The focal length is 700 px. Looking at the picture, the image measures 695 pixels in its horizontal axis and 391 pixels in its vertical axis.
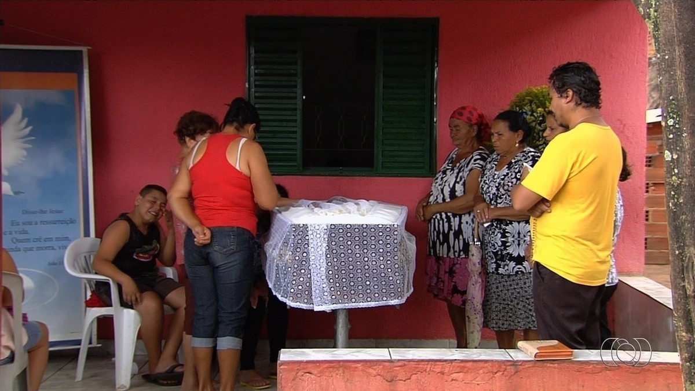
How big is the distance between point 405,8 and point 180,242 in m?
2.09

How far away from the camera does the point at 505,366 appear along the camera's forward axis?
2.56 meters

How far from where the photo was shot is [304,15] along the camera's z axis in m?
4.56

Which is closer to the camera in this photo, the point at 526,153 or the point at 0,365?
the point at 0,365

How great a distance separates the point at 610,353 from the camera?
8.68 feet

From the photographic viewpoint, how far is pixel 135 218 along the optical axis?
4.16 metres

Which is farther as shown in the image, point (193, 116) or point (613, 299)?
point (613, 299)

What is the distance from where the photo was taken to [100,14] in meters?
4.53

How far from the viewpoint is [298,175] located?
15.3 feet

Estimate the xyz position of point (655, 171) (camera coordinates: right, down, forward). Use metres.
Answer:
(2.98, -0.24, 6.73)

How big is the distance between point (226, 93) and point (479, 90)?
1.69m

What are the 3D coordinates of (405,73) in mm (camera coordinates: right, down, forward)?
(390, -815, 4660)

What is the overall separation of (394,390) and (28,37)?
3427 mm

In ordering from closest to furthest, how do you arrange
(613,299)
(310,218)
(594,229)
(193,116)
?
(594,229)
(310,218)
(193,116)
(613,299)

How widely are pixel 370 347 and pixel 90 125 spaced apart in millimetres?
2352

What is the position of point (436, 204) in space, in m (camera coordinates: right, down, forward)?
(0.52, 0.05, 4.07)

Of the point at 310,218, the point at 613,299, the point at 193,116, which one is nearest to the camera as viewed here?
the point at 310,218

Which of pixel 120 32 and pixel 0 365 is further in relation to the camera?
pixel 120 32

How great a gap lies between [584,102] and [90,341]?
3.35 metres

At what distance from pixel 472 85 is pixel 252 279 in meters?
2.07

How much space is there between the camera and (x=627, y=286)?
4.55 metres

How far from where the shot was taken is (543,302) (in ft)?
9.27

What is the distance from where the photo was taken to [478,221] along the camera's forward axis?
12.5ft
